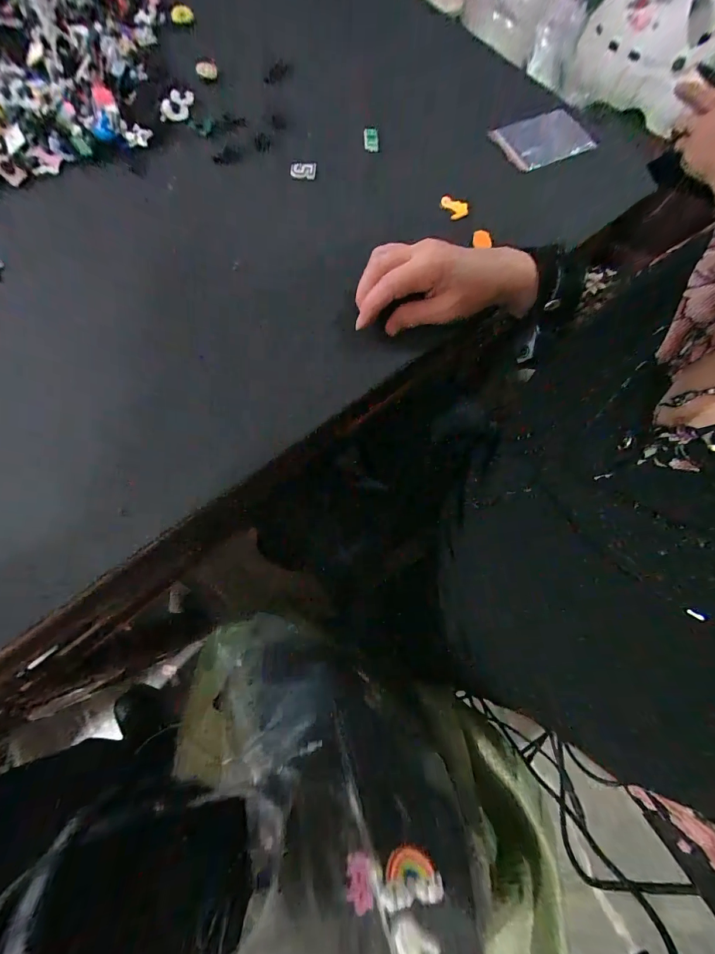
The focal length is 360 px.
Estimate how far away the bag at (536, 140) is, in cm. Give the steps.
Opposite edges: (488, 133), (596, 147)
Physical size ≈ 12.5 cm
Size in pixels = sqrt((596 - 488)^2 + (147 - 133)^2) = 109 px
Distance = focal length * physical size / size in pixels = 360 * 12.5 / 109 = 41.3 cm
